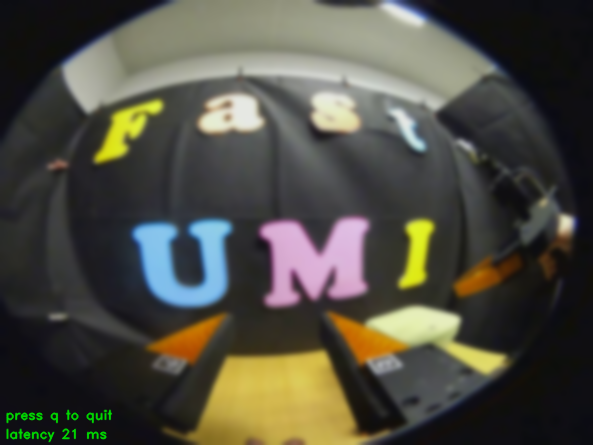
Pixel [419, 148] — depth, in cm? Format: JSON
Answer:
{"result_cm": 65.5}
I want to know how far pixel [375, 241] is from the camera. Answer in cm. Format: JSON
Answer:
{"result_cm": 63.6}
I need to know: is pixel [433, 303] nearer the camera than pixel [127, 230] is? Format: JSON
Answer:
{"result": false}
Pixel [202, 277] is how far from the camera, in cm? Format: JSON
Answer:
{"result_cm": 53.3}
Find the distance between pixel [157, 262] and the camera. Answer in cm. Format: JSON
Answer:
{"result_cm": 49.7}
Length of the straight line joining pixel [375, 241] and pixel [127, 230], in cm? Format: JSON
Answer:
{"result_cm": 84.4}
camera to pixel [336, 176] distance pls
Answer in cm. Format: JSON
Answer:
{"result_cm": 60.1}
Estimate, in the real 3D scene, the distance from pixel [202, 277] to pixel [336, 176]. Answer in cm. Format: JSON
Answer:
{"result_cm": 55.0}
